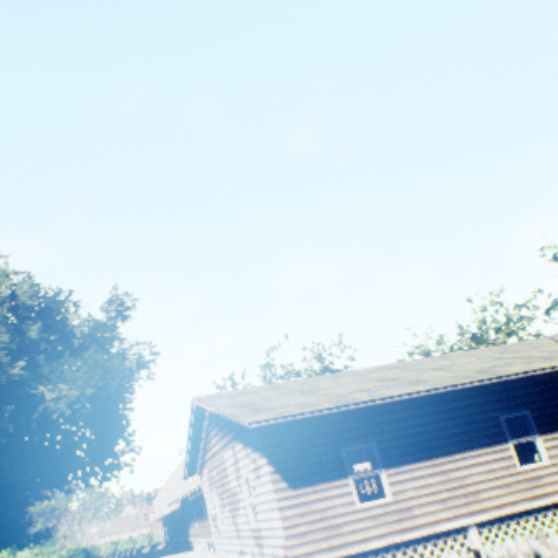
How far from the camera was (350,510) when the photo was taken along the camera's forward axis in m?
13.2

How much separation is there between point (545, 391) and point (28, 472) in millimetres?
40079

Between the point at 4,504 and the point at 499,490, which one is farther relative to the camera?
the point at 4,504

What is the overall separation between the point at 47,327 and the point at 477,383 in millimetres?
38466

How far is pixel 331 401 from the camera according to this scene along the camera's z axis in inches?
542

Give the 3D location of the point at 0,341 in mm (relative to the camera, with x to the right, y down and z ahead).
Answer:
(-22248, 5187, 39500)

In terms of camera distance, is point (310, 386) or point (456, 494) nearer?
point (456, 494)

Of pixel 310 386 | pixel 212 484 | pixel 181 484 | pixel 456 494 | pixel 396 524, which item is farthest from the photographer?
pixel 181 484

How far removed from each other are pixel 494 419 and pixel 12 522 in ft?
128

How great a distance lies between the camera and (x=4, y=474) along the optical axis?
39.0 metres

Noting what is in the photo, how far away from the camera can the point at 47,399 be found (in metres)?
41.9

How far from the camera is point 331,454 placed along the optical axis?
45.1ft

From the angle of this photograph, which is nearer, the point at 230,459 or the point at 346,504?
the point at 346,504

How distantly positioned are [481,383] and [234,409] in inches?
260

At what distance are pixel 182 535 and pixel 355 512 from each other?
50.7 meters

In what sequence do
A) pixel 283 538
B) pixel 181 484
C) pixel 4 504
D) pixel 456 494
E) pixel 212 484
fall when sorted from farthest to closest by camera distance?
pixel 181 484, pixel 4 504, pixel 212 484, pixel 456 494, pixel 283 538

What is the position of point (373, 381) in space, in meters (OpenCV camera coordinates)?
(2.86, 3.38, 16.74)

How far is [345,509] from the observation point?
43.2 ft

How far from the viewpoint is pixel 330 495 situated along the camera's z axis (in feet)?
43.3

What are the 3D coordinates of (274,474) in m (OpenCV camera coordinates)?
(-0.14, 5.10, 13.03)

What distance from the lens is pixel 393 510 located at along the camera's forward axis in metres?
13.5

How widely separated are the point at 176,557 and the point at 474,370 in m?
33.8

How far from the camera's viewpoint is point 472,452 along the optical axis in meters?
15.0
